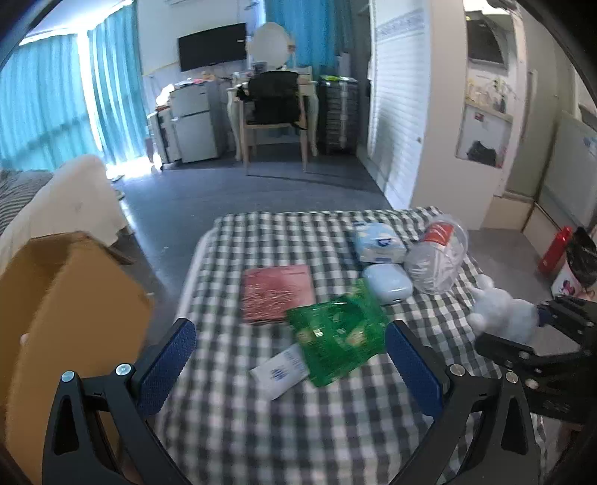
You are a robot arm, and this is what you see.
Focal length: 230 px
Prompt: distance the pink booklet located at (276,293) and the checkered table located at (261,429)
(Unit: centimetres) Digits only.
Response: 13.1

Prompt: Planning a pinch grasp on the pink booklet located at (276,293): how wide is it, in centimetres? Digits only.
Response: 7.1

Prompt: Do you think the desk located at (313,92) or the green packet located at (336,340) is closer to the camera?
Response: green packet

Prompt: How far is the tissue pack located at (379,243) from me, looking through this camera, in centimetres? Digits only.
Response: 22.6

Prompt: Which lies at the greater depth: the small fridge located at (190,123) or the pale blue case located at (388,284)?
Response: small fridge

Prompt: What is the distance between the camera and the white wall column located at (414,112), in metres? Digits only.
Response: 0.819

